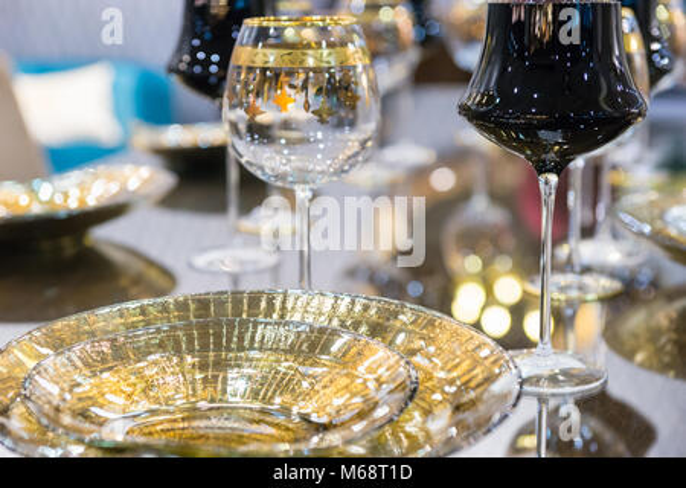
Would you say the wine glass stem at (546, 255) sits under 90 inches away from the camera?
yes
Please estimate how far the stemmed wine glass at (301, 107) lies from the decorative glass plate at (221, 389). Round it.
8 inches
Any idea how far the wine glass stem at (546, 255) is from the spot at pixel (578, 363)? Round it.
3 inches
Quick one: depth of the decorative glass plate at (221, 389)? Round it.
34 inches
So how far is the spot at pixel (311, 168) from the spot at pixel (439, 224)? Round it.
12 inches
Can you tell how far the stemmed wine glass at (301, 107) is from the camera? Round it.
39 inches
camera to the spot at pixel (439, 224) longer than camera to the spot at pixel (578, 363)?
yes
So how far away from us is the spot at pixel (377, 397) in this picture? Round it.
32 inches
